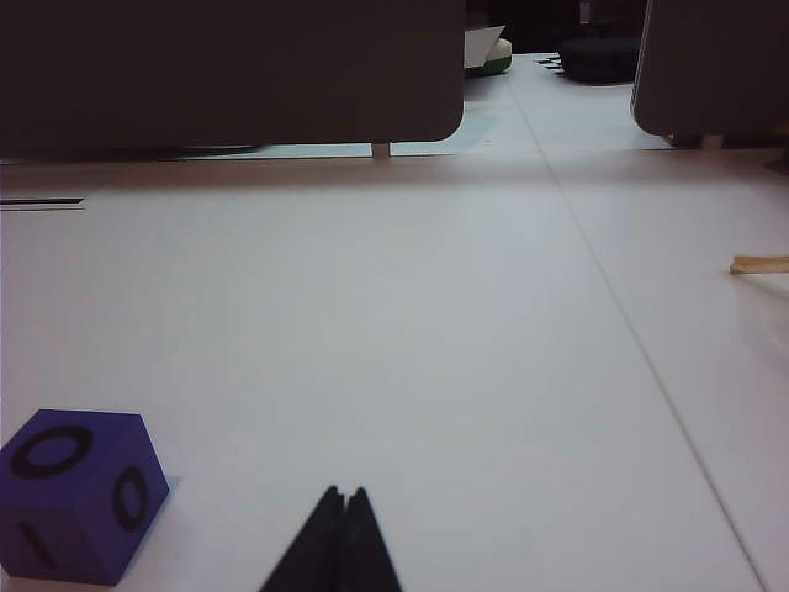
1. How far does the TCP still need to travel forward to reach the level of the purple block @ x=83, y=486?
8.5 cm.
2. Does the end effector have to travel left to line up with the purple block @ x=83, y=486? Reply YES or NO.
YES.
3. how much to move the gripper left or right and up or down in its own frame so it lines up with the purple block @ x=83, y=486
Left by 11.8 cm, down by 9.9 cm.
